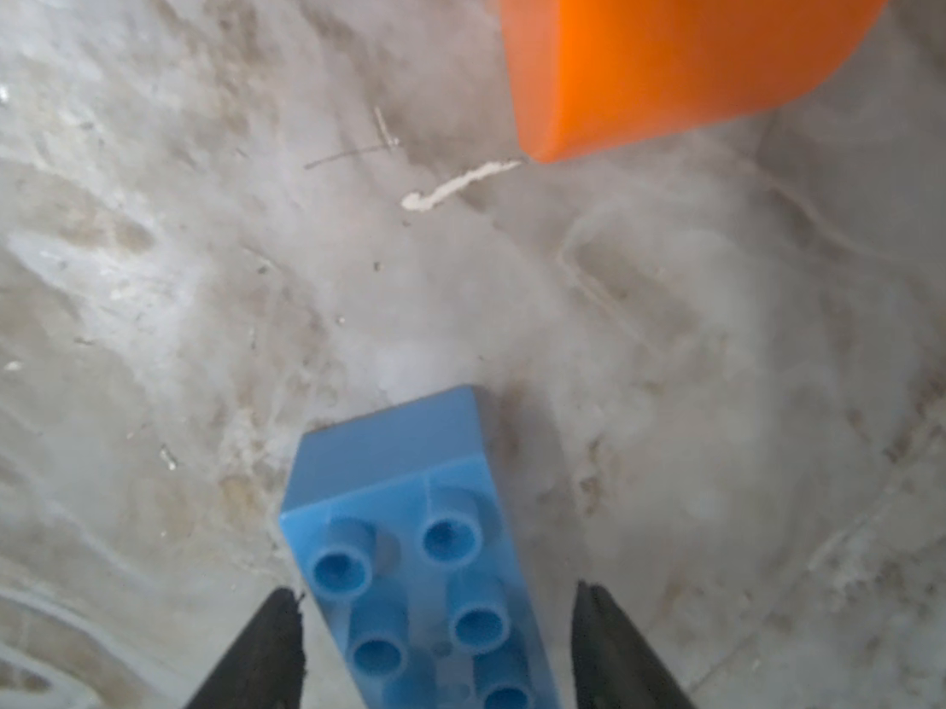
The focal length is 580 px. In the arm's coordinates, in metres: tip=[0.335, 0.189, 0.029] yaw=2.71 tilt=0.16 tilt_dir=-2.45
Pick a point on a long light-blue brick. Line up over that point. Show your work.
Long light-blue brick: at (421, 610)
Going straight down, the gripper lands at: (445, 617)
Offset right in the picture: about -0.005 m
Offset up in the picture: about 0.006 m
Picture right, in the arm's axes = (cos(yaw), sin(yaw)) = (cos(2.71), sin(2.71)) = (-0.908, 0.418)
Picture up, in the arm's axes = (-sin(yaw), cos(yaw)) = (-0.418, -0.908)
Move = offset right * picture right + offset up * picture up = -0.005 * (-0.908, 0.418) + 0.006 * (-0.418, -0.908) = (0.002, -0.008) m
New position = tip + move = (0.335, 0.189) + (0.002, -0.008) = (0.337, 0.181) m
Distance to move = sqrt(0.002^2 + (-0.008)^2) = 0.008 m
Lined up already (within 0.02 m)? 0.008 < 0.02, so yes
